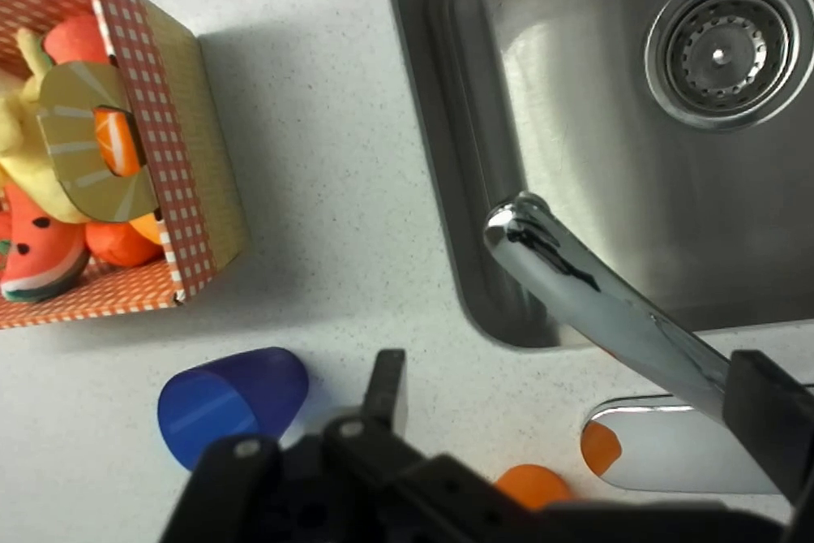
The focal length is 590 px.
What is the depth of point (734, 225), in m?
0.326
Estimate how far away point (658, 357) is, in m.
0.228
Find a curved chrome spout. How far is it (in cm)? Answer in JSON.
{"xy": [588, 297], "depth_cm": 21.5}
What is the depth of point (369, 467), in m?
0.103
